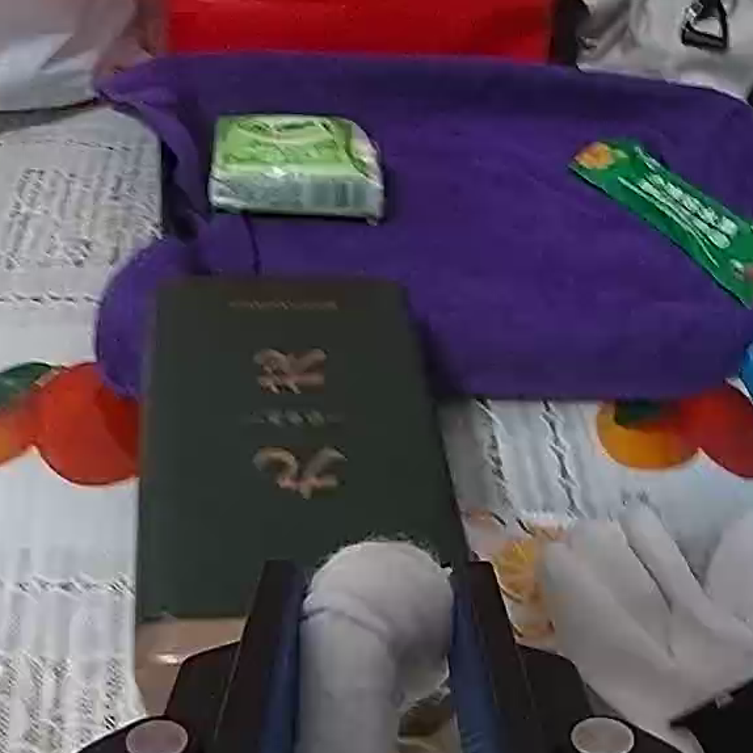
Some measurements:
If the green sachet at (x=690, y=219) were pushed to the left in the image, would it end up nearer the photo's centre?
yes

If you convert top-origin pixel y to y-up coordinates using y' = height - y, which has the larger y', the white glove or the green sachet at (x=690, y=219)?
the green sachet

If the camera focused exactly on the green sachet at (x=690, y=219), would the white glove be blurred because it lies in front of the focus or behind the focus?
in front of the focus

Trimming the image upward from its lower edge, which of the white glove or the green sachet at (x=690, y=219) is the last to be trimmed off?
the green sachet

